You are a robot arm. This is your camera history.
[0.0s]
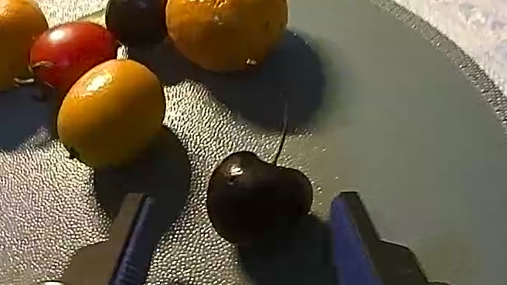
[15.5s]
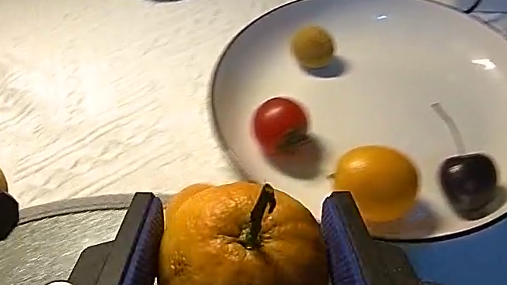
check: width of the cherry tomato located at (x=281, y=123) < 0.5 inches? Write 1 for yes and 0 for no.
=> 0
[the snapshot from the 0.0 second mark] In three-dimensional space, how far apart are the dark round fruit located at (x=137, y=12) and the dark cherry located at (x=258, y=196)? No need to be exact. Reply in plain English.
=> That's roughly 4 inches.
